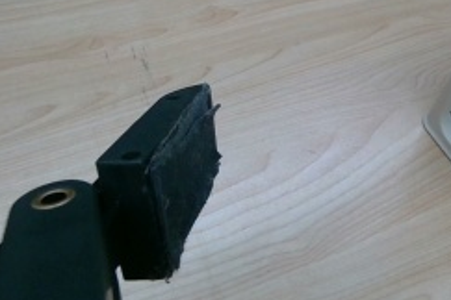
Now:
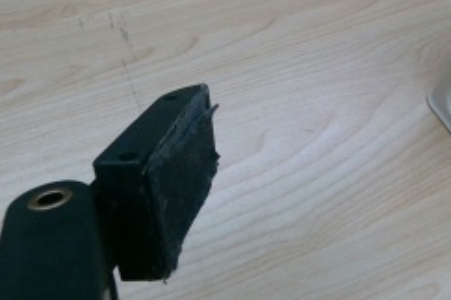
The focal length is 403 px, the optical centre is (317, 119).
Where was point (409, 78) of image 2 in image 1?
[406, 103]
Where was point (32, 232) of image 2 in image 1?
on the gripper
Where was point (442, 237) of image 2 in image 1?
[435, 251]
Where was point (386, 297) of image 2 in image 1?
out of view
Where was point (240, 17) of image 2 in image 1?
[250, 48]
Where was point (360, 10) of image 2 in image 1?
[361, 39]
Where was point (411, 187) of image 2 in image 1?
[406, 204]
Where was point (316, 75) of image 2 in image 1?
[319, 100]
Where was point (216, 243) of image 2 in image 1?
[224, 253]
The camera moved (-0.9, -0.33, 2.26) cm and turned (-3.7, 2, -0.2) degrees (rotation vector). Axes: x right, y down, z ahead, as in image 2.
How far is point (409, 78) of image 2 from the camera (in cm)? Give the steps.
In image 1: (406, 103)
Lens distortion: small
With the camera's turn undone = (406, 103) rotated by (3.7, -2, 0.2) degrees = (392, 77)
Disparity in x = 392 − 409 = -17 px
Pixels from centre = 392 − 317 = 75 px
Depth = (focal length × move right − pixels from centre × move ahead) / disparity = (403 × (-0.9) − 75 × 2.26) / (-17) = (-362.7 − 169.5) / (-17) = -532.2 / (-17) = 31.3 cm
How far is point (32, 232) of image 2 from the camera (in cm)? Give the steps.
In image 1: it moves with the camera, so can't triangulate
Depth by eye ≈ 6.2 cm
